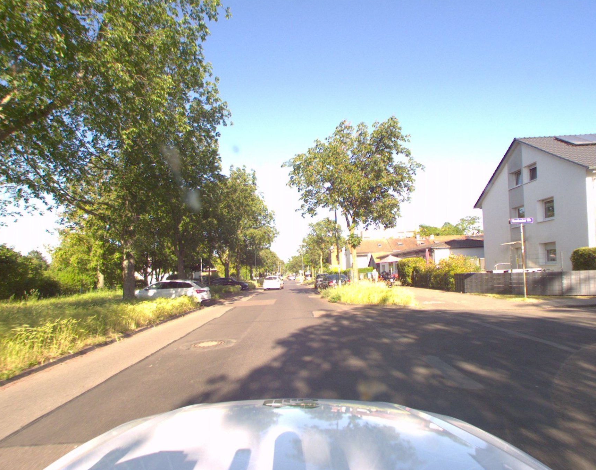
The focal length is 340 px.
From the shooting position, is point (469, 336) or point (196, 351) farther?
point (469, 336)

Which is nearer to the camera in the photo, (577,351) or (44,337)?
(577,351)

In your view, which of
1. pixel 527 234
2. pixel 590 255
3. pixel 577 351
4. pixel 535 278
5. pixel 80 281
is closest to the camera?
pixel 577 351

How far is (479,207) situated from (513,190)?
426cm

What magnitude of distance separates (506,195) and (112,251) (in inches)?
1365

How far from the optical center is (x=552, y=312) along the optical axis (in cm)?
1035

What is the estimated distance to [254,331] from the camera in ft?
28.4

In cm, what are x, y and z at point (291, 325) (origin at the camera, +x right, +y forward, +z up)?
(-23, 943, -257)

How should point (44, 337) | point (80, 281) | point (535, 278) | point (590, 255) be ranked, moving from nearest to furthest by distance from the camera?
1. point (44, 337)
2. point (535, 278)
3. point (590, 255)
4. point (80, 281)

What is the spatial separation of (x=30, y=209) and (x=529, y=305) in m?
22.7

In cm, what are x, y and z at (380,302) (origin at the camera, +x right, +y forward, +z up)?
(356, 1454, -293)

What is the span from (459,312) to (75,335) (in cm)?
1120

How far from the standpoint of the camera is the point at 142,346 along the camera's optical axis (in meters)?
7.33

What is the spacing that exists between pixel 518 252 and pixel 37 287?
33.4 meters

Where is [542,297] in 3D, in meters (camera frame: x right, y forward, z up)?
(9.82, 13.79, -2.56)

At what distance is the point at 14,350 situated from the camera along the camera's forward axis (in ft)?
18.9

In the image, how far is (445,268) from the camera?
21.2 m

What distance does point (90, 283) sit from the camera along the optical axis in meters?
28.3

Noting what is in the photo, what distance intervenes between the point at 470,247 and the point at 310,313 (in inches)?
1060

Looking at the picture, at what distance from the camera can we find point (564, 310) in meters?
10.7

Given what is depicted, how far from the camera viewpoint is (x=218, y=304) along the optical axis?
61.3 feet

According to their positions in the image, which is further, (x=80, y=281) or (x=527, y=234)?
(x=80, y=281)

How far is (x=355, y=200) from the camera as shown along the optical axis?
19231 millimetres
